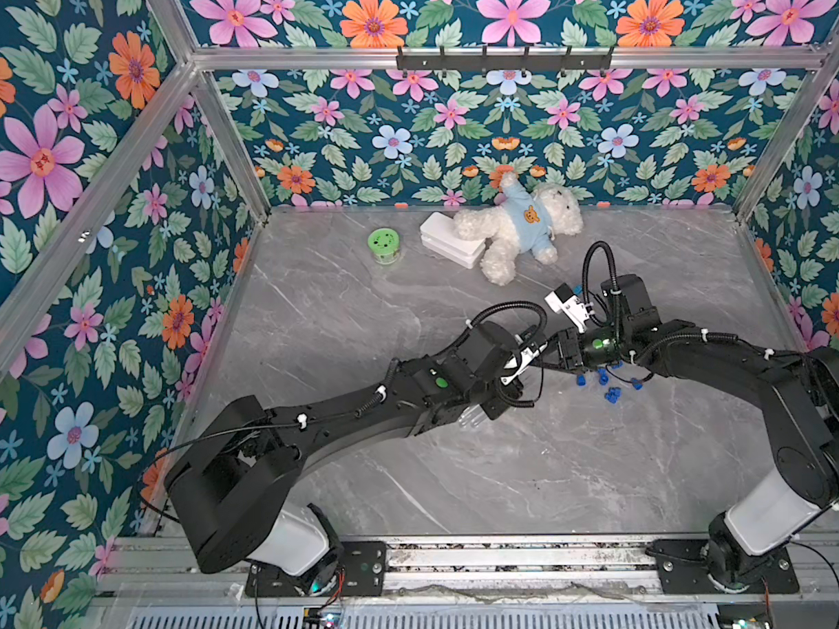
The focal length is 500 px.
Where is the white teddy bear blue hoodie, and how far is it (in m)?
(529, 221), 1.095 m
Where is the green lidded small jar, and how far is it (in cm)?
(385, 245), 110.2 cm
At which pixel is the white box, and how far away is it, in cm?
(439, 235), 111.8 cm
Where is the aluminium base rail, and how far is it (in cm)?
(137, 567), 77.1 cm
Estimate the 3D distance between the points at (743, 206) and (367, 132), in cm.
91.4
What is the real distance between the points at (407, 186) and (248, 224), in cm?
40.1
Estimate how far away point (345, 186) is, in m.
1.22
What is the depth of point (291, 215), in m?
1.23
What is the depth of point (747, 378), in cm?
53.5
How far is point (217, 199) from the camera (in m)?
1.09
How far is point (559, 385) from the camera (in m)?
0.94
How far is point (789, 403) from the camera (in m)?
0.48
